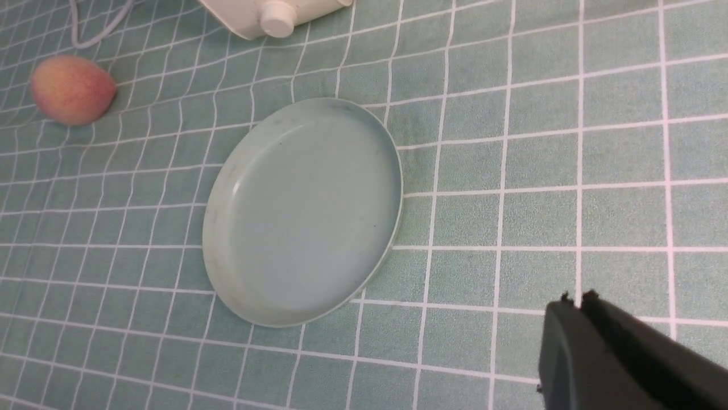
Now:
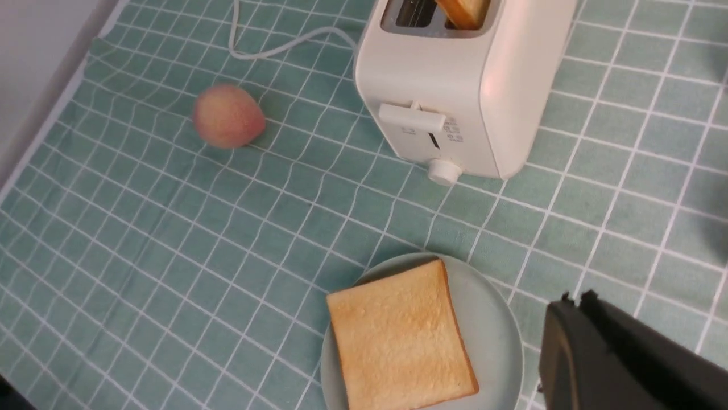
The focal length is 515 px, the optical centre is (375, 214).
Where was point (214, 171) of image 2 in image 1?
[79, 153]
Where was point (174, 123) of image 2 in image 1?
[34, 129]
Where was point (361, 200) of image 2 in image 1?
[221, 104]
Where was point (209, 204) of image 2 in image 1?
[81, 186]
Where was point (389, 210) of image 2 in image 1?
[250, 99]
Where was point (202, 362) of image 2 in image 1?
[103, 337]
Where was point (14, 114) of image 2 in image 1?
out of view
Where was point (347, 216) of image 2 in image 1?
[213, 128]
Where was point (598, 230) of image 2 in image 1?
[450, 11]
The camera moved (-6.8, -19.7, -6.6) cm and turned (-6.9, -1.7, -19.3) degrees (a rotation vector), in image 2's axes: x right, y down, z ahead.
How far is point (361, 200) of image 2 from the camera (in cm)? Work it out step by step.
Same point in image 1: (221, 104)
Lens distortion: small
With the camera's turn undone = (221, 104) rotated by (6.9, 1.7, 19.3) degrees = (288, -5)
Disparity in y = -5 - 200 = -205 px
Pixels from centre = -5 - 214 = -219 px
Depth = (focal length * move down - pixels from centre * move ahead) / disparity = (515 * (-19.7) - (-219) * (-6.6)) / (-205) = (-10145.5 - 1445.4) / (-205) = -11590.9 / (-205) = 56.5 cm
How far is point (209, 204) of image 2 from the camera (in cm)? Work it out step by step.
Same point in image 1: (81, 186)
Lens distortion: small
With the camera's turn undone = (81, 186) rotated by (6.9, 1.7, 19.3) degrees = (130, 30)
Disparity in y = 30 - 204 = -174 px
Pixels from centre = 30 - 214 = -184 px
Depth = (focal length * move down - pixels from centre * move ahead) / disparity = (515 * (-19.7) - (-184) * (-6.6)) / (-174) = (-10145.5 - 1214.4) / (-174) = -11359.9 / (-174) = 65.3 cm
